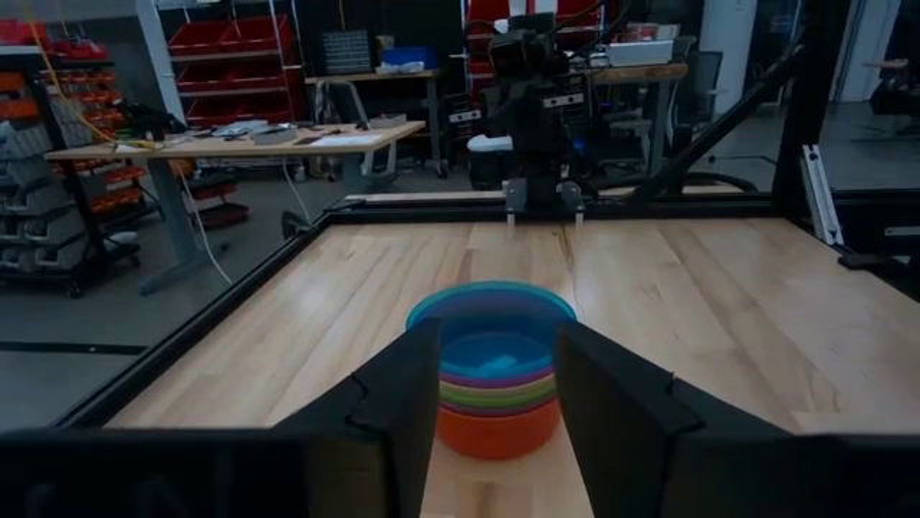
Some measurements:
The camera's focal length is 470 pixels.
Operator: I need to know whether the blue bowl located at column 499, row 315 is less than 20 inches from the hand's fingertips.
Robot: Yes.
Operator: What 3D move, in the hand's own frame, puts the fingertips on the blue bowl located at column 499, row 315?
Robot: Right: 0.7 inches, down: 4.5 inches, forward: 9.7 inches.
